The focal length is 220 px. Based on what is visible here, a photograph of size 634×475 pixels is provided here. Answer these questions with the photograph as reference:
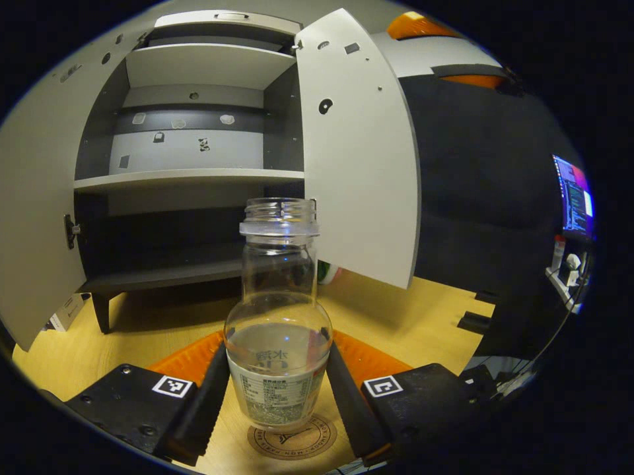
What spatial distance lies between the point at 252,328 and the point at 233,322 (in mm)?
14

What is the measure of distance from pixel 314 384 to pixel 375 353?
4.1cm

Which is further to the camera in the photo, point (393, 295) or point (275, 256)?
point (393, 295)

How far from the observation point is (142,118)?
36.0cm

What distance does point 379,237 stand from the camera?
0.295 metres

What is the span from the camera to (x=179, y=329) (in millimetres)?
312

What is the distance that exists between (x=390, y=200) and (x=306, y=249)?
0.213 meters

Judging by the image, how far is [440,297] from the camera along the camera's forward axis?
507 millimetres

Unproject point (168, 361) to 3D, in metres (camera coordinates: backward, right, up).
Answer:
(-0.073, -0.076, -0.078)

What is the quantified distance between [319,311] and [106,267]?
0.469m

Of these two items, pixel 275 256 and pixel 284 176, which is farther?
pixel 284 176

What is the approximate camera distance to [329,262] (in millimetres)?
400

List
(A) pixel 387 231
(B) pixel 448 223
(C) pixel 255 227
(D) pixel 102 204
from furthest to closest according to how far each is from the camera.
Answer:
(B) pixel 448 223 > (D) pixel 102 204 > (A) pixel 387 231 > (C) pixel 255 227

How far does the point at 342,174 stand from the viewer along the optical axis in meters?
0.340

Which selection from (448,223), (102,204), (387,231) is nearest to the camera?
(387,231)

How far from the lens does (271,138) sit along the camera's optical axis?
22.31 inches

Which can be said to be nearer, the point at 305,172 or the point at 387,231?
the point at 387,231

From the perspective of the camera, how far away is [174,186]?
402 millimetres

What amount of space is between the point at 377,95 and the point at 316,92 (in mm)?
170

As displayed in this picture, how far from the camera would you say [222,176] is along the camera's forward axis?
0.327m

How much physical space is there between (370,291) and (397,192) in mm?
373

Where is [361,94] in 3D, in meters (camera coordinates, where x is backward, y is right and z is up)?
(-0.269, 0.088, 0.267)

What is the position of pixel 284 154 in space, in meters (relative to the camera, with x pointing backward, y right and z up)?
(-0.512, -0.076, 0.248)
